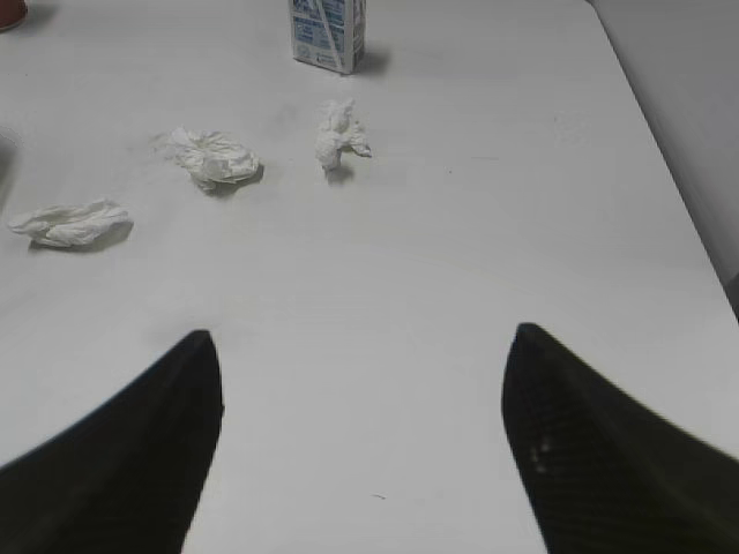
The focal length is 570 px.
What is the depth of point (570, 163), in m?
0.47
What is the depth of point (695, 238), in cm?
42.8
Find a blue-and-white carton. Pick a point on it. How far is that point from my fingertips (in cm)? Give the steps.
Where the fingertips would meet: pixel (366, 374), depth ≈ 12.1 cm
Blue-and-white carton: pixel (328, 29), depth ≈ 51.0 cm
Ahead = object depth - fingertip depth = 51.0 - 12.1 = 38.9 cm
Right of the fingertips ≈ -3.8 cm
Down from the fingertips ≈ -22.9 cm
Straight-line distance = √(ahead² + right² + down²) = √(38.9² + (-3.8)² + (-22.9)²) = 45.3 cm
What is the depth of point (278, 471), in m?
0.31
